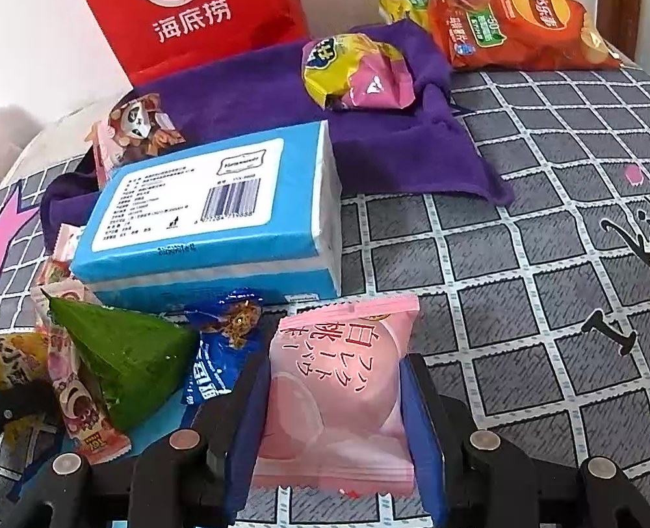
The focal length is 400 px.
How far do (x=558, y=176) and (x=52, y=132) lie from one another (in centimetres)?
68.6

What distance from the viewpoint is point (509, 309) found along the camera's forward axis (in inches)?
7.30

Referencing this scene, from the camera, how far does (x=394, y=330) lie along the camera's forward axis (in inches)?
4.94

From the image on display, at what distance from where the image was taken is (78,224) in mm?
289

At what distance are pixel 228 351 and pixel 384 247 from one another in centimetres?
10.4

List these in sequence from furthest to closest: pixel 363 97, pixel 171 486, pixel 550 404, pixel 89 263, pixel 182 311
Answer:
1. pixel 363 97
2. pixel 182 311
3. pixel 89 263
4. pixel 550 404
5. pixel 171 486

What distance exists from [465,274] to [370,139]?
0.100 metres

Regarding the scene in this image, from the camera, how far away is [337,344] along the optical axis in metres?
0.122

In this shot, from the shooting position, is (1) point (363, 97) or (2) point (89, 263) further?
(1) point (363, 97)

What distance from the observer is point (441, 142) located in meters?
0.223

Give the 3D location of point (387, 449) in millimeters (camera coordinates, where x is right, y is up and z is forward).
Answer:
(17, -52, 102)

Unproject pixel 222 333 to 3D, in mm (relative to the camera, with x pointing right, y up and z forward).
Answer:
(-52, -35, 196)

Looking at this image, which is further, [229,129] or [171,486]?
[229,129]

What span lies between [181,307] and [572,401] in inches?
8.35

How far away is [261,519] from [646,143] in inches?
14.15

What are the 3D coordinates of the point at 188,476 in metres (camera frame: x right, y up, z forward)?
(-0.028, -0.043, 0.070)

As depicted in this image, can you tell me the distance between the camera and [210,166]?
21.6 cm

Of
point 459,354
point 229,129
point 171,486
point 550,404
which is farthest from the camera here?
point 229,129

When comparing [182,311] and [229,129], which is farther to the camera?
[229,129]

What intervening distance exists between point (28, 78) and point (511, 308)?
2.478ft

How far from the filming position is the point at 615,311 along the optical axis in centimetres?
16.4

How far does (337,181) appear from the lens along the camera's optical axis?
0.790 ft

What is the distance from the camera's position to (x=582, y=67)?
0.996 feet
